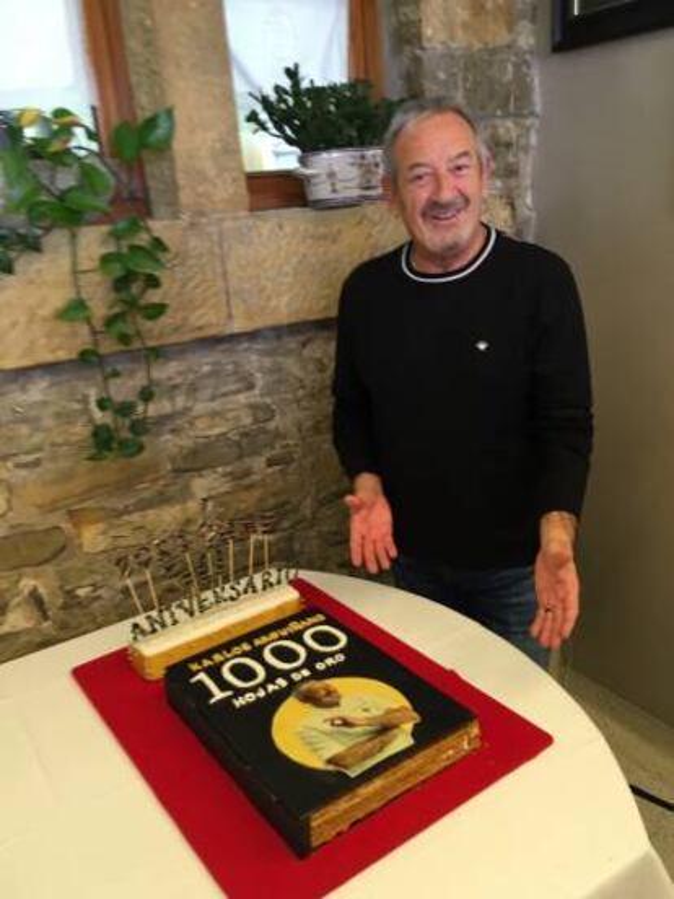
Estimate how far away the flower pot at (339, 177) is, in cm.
163.5
